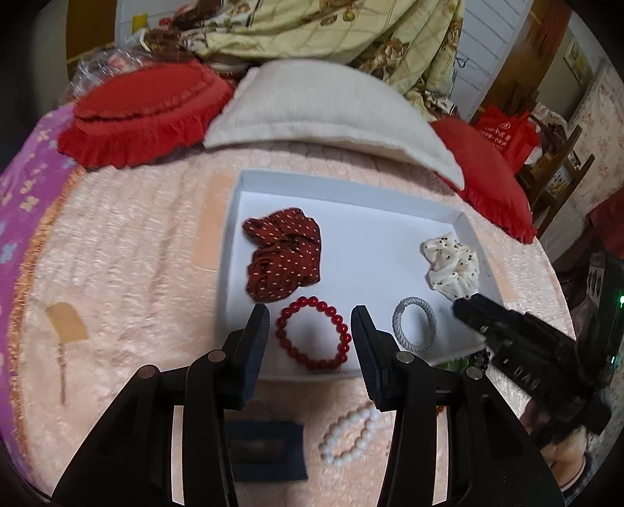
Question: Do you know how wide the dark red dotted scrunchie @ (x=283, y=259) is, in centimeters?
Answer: around 6.5 centimeters

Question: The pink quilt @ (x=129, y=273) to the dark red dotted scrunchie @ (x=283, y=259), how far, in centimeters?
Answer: around 15.2 centimeters

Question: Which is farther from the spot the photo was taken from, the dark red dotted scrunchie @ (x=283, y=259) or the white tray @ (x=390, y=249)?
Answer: the white tray

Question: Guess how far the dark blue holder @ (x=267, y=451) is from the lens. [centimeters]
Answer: around 12.7 centimeters

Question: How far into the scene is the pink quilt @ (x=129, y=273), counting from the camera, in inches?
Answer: around 7.2 inches

